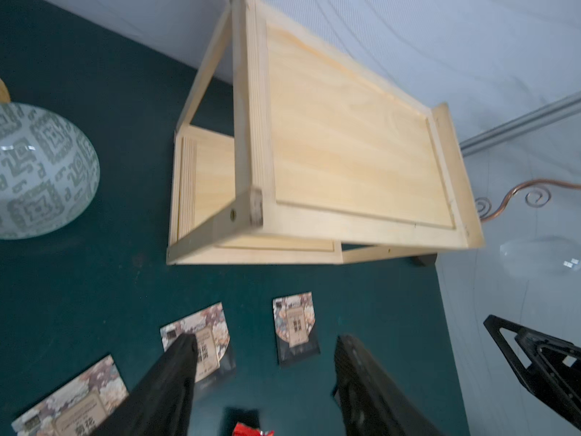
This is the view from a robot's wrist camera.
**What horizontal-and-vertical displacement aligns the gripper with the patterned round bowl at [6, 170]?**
left 25.9 cm / up 1.2 cm

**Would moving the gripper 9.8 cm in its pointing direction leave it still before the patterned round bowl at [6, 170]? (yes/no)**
yes

